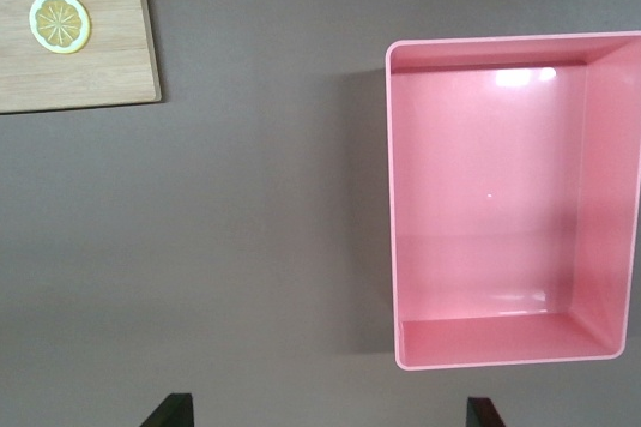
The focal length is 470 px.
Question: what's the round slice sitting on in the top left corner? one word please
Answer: board

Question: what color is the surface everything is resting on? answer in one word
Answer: grey

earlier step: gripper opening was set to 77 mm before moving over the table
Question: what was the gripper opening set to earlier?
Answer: 77 mm

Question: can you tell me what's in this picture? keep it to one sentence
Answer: an empty pink bin sits on the right of a grey surface, with a lemon slice on a wooden board in the top left and two dark gripper tips at the bottom edge.

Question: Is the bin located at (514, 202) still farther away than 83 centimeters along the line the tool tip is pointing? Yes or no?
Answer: No.

